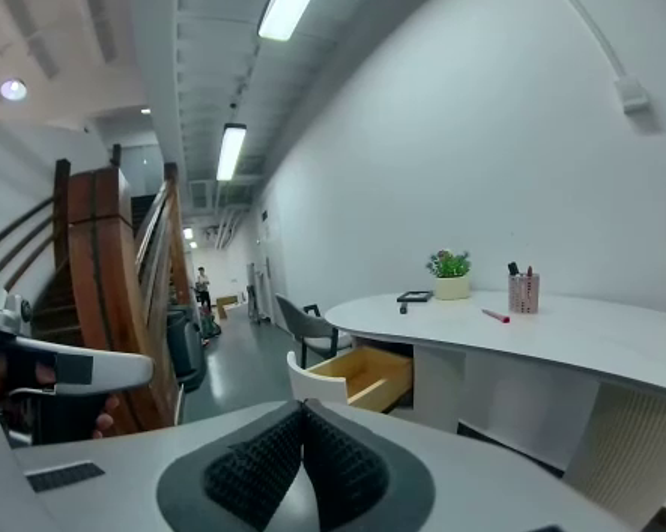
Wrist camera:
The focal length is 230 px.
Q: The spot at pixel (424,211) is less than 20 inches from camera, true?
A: No
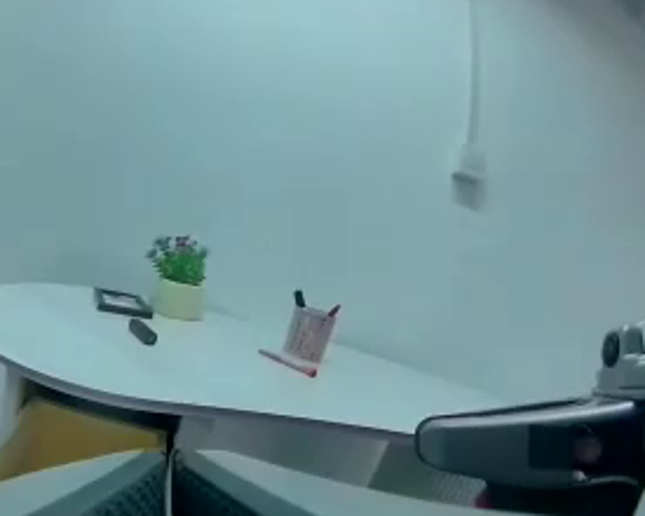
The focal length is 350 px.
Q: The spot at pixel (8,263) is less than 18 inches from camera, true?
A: No
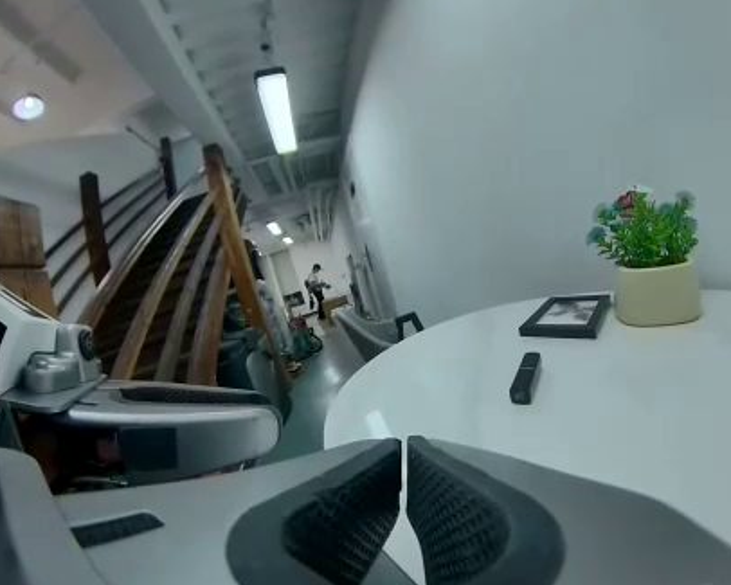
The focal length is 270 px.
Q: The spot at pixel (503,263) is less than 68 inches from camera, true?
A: Yes
